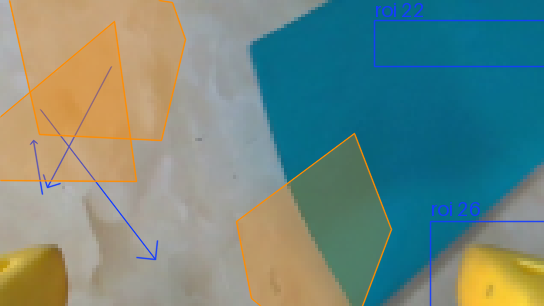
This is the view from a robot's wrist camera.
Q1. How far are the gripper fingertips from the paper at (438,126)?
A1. The gap from the gripper tips to the paper at (438,126) is around 9 cm.

